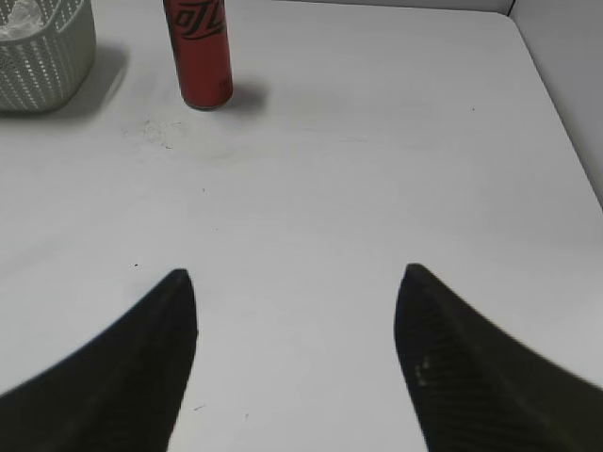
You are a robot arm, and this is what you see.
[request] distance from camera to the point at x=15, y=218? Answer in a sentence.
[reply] The estimated depth of the point at x=15, y=218 from the camera is 15.2 in.
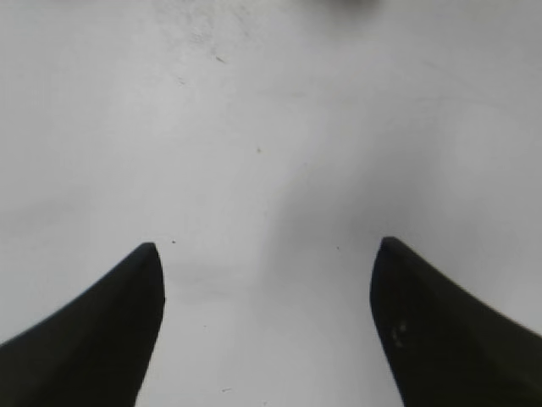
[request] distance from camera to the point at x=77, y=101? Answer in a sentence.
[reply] The estimated depth of the point at x=77, y=101 from the camera is 10.6 in.
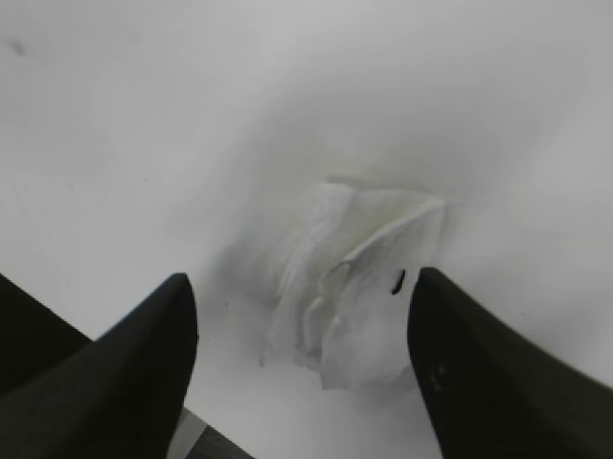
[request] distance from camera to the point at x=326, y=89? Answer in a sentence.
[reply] The estimated depth of the point at x=326, y=89 from the camera is 5.0 in.
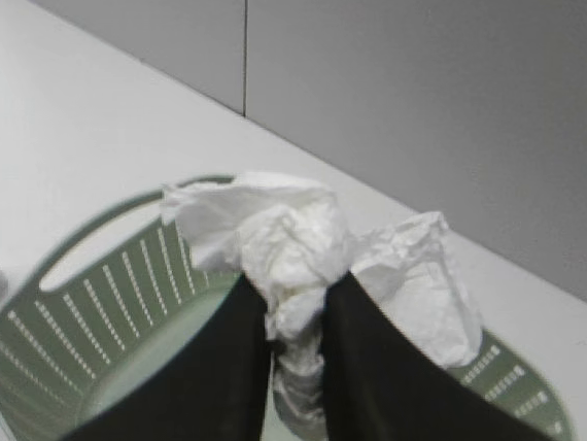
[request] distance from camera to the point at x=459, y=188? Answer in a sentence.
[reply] The estimated depth of the point at x=459, y=188 from the camera is 18.2 in.
